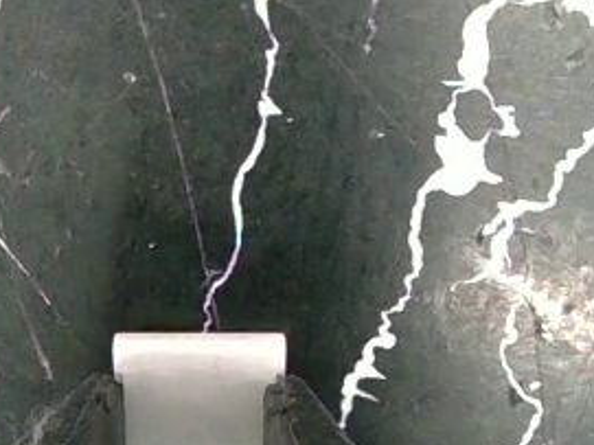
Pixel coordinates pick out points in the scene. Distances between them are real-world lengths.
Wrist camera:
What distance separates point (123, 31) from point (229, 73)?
1.6 cm.
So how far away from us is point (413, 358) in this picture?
14.9 cm.
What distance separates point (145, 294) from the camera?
14.8 cm.
